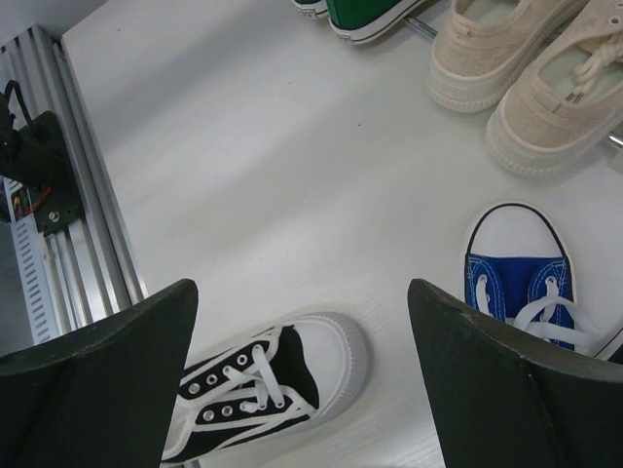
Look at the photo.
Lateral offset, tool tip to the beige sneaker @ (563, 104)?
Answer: Right 18 centimeters
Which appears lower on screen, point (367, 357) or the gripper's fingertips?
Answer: Point (367, 357)
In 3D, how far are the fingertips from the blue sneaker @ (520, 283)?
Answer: 23 centimeters
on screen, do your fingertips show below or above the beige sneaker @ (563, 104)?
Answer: Below
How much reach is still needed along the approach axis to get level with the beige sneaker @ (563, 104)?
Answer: 16 centimeters
